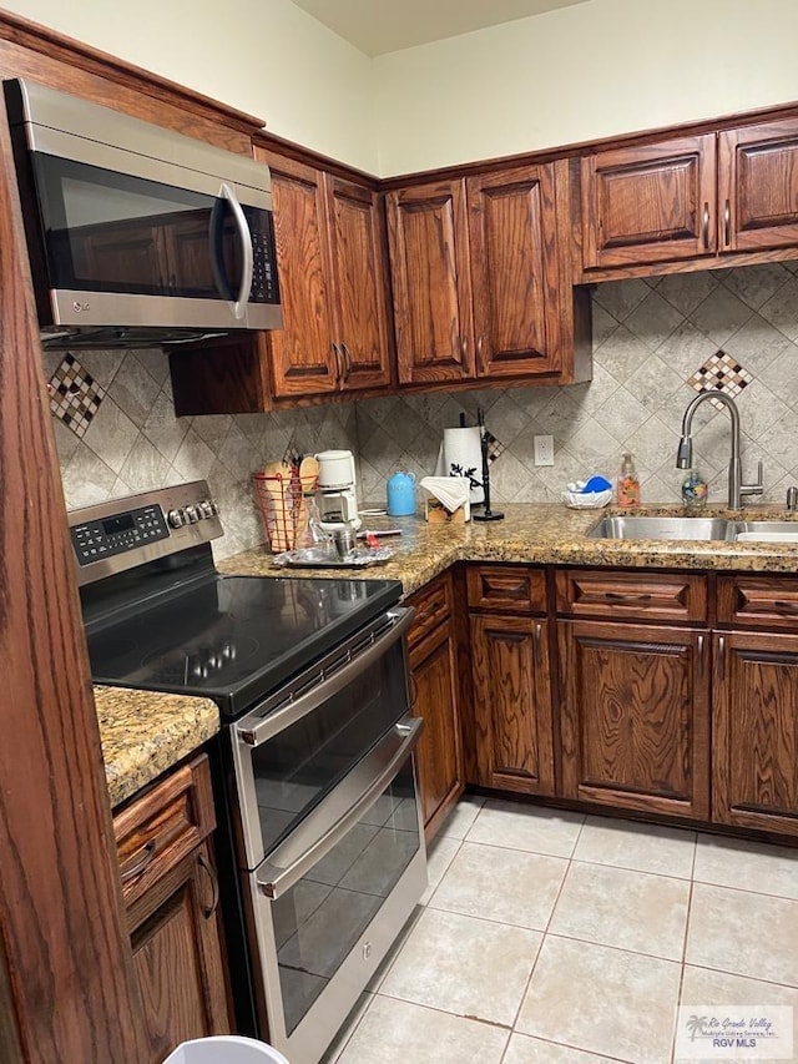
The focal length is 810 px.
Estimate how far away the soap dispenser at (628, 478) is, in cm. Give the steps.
Edge pixels: (628, 452), (628, 512)
Physical span ≈ 20.4 cm
Span in pixels = 512 − 452 = 60 px
Depth = focal length × physical span / span in pixels = 810 × 20.4 / 60 = 275.4 cm
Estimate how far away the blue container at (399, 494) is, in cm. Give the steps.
Edge pixels: (400, 471), (402, 517)
Physical span ≈ 16.7 cm
Span in pixels = √((402 − 400)² + (517 − 471)²) = 46 px
Depth = focal length × physical span / span in pixels = 810 × 16.7 / 46 = 294.1 cm
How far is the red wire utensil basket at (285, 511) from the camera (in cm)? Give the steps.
Edge pixels: (282, 461), (282, 553)
Physical span ≈ 28.2 cm
Span in pixels = 553 − 461 = 92 px
Depth = focal length × physical span / span in pixels = 810 × 28.2 / 92 = 248.3 cm
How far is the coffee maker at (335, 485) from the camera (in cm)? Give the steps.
Edge pixels: (331, 450), (338, 527)
Physical span ≈ 25.0 cm
Span in pixels = √((338 − 331)² + (527 − 450)²) = 77 px
Depth = focal length × physical span / span in pixels = 810 × 25.0 / 77 = 263.0 cm
